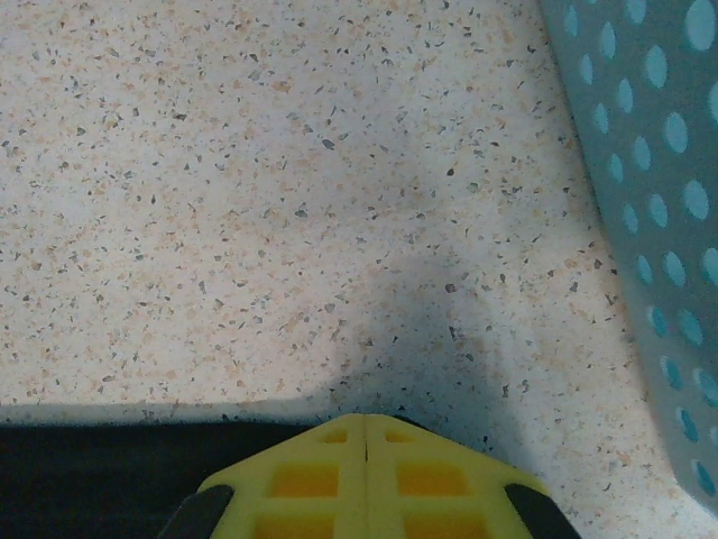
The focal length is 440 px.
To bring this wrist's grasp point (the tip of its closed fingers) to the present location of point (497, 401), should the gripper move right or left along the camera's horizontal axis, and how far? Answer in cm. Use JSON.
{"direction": "right", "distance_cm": 4.5}

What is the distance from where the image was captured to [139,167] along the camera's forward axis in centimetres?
16.3

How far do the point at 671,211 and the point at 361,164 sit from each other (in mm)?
93

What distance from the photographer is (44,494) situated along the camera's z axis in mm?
158

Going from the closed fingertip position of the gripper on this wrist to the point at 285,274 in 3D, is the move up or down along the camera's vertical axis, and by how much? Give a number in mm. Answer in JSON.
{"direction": "up", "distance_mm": 34}

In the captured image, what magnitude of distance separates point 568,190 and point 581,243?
0.02m

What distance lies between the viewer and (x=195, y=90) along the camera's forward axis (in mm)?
161

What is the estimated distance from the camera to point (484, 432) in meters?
0.15

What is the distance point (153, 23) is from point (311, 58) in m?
0.06

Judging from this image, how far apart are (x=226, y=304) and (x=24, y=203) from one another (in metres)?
0.09

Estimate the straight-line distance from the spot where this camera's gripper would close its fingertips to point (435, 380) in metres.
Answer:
0.06

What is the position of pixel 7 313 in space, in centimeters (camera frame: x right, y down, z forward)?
(-13.7, 1.5, 16.8)

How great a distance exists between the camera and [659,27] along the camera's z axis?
0.09m

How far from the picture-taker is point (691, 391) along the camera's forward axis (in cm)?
11.3

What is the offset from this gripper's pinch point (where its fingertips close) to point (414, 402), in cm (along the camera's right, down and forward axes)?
(1.7, 1.0, 5.8)

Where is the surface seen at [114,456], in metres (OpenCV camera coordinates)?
(-0.089, 0.066, 0.158)

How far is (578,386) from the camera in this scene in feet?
0.48

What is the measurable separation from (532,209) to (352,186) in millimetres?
62

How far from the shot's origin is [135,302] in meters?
0.16

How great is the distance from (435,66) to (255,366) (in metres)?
0.12

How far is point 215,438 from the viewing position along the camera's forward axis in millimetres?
157

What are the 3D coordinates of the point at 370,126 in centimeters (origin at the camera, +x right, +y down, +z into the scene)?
(0.4, -5.2, 15.4)
